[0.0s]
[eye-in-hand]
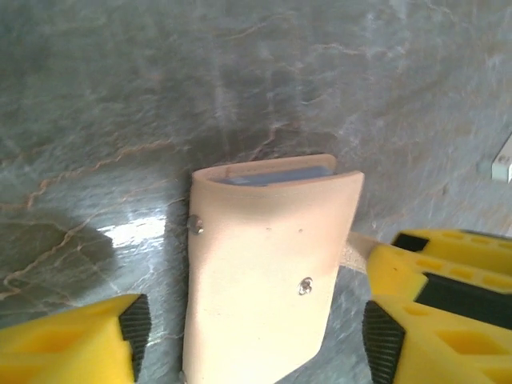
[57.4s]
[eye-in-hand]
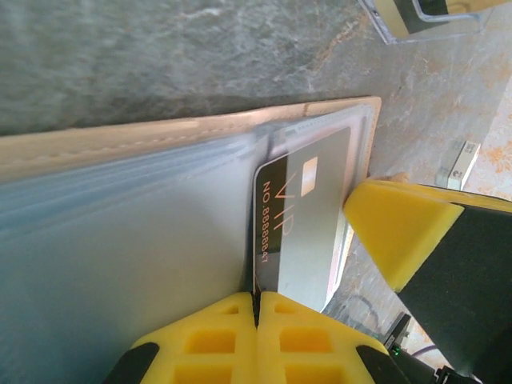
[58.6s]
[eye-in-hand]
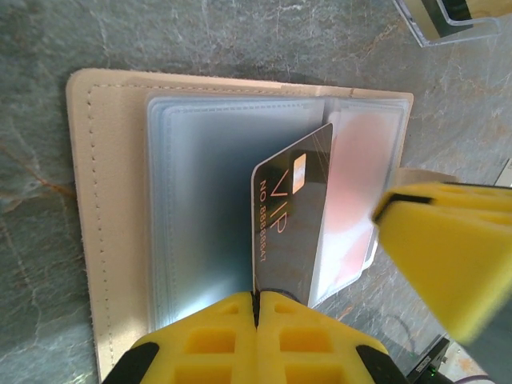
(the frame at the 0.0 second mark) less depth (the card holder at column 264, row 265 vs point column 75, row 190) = point column 75, row 190
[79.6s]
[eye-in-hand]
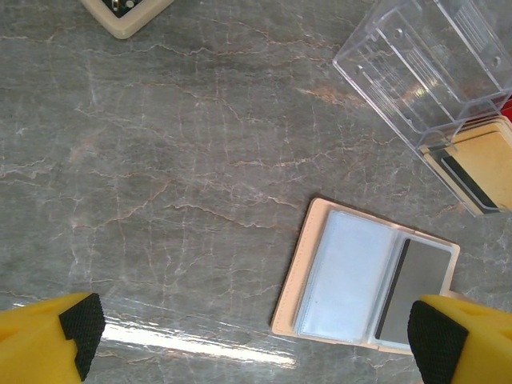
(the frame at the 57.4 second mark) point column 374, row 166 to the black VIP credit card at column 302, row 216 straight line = 76 millimetres
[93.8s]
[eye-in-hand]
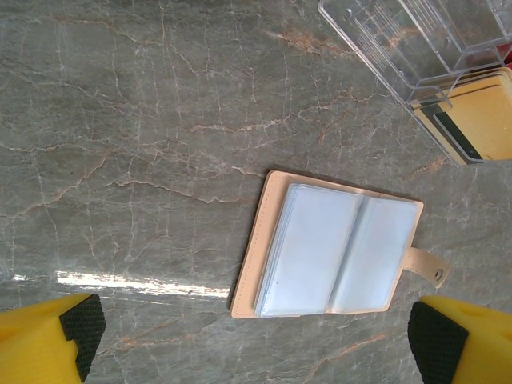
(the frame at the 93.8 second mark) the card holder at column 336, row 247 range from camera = 233 millimetres
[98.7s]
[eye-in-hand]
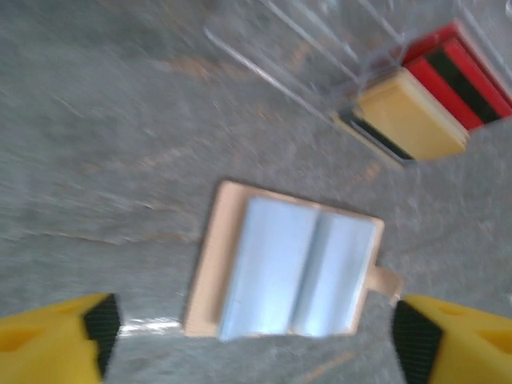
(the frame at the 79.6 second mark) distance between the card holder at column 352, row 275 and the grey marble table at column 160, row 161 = 164 millimetres
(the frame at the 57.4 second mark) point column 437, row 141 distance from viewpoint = 260 millimetres
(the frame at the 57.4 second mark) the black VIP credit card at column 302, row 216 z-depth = 107 millimetres
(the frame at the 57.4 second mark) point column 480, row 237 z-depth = 96 millimetres
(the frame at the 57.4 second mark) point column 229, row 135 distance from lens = 73 millimetres
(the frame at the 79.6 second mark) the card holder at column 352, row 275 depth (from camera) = 241 millimetres
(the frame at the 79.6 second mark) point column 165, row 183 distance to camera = 200 millimetres
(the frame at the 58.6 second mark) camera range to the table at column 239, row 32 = 88 millimetres
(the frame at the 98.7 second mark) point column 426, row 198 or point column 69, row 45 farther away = point column 426, row 198
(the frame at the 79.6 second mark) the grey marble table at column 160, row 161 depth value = 198 millimetres
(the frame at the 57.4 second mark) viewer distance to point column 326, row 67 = 99 millimetres
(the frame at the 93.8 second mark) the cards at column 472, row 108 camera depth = 213 millimetres
